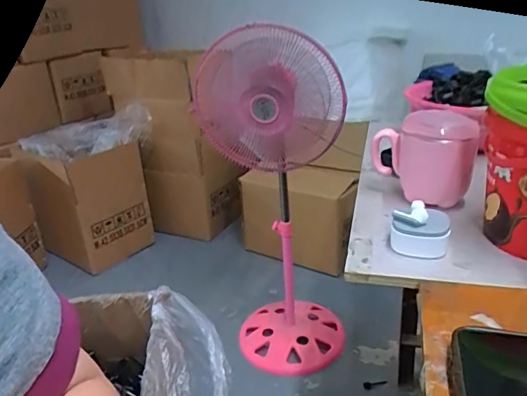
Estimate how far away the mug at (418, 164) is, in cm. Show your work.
Edge pixels: (369, 150), (477, 150)
Physical span ≈ 12.2 cm
Span in pixels = 477 − 369 = 108 px
Focal length ≈ 470 px
Depth = focal length × physical span / span in pixels = 470 × 12.2 / 108 = 53.1 cm
